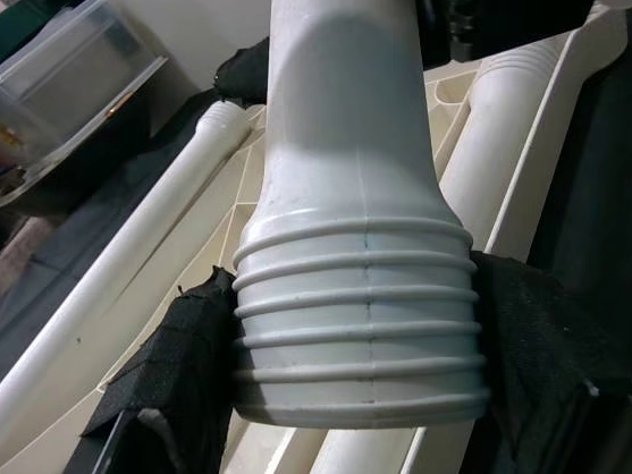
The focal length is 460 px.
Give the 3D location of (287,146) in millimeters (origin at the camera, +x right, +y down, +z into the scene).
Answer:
(-6, -19, 96)

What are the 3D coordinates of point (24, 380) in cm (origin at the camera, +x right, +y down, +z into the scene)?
(-20.0, 9.8, 31.7)

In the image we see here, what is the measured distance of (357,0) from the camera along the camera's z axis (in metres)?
0.103

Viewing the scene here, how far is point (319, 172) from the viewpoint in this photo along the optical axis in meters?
0.088

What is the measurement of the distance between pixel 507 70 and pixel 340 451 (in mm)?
191

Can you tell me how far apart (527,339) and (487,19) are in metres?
0.081

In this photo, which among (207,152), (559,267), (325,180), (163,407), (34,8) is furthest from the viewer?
(34,8)

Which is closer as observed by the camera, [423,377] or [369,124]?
[423,377]

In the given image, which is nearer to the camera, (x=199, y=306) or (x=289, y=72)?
(x=199, y=306)

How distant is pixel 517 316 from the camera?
73 mm

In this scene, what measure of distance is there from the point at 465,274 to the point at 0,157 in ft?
3.170

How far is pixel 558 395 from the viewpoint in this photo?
0.063 m

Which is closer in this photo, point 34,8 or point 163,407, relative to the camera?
point 163,407

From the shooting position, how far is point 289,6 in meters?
0.110

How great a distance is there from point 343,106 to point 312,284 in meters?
0.039

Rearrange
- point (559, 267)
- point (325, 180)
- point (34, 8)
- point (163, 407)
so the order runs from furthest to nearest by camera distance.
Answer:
point (34, 8)
point (559, 267)
point (325, 180)
point (163, 407)

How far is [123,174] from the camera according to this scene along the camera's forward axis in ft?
2.539

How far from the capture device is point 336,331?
0.072 meters

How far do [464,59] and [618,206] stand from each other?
11.7cm

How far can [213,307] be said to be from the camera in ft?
0.278

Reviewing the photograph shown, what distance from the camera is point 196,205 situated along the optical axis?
1.321 ft

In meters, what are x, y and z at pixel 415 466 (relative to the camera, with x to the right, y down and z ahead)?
(0.030, 0.069, 0.137)

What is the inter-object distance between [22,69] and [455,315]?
814 mm
